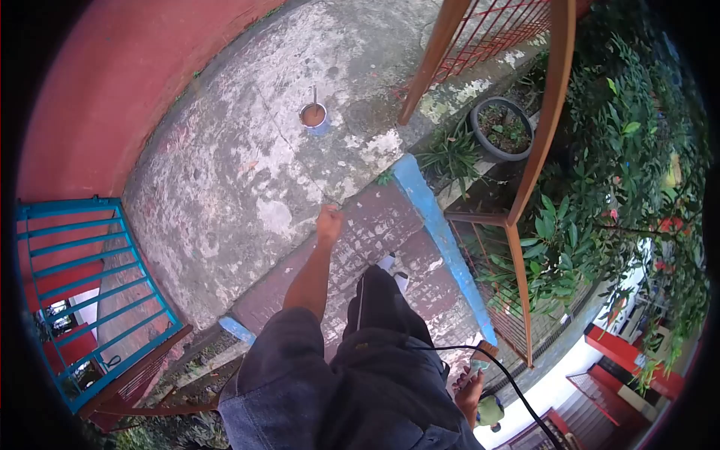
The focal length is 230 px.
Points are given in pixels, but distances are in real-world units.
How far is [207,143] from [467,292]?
79.05 inches

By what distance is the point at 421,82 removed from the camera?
0.541 m

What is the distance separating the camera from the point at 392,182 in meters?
1.137

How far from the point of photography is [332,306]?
1454 mm

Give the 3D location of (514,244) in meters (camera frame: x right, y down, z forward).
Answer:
(0.503, 0.073, 0.680)

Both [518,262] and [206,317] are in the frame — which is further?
[206,317]

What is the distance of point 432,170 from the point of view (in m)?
1.593

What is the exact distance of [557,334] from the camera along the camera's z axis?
9.136 ft

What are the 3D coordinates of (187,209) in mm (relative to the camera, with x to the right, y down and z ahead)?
(-930, -72, 917)

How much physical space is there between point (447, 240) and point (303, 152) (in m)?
0.984

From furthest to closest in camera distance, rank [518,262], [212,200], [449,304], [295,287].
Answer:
[449,304], [212,200], [518,262], [295,287]

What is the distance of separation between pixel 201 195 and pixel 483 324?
8.323 feet

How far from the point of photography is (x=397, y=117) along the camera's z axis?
2.972 feet

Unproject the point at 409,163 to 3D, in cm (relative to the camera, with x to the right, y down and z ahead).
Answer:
(19.7, -29.0, 108.1)

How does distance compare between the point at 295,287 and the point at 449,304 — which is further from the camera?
the point at 449,304

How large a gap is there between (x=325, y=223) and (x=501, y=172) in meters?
1.590

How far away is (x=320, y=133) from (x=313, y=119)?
9.8 cm

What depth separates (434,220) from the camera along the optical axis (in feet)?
4.127

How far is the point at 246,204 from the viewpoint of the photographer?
0.927m

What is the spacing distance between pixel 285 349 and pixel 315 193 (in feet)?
2.570

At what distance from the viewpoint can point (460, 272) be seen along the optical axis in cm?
156.2

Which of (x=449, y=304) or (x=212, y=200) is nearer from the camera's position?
(x=212, y=200)

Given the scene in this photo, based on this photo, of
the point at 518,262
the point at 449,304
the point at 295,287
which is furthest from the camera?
the point at 449,304
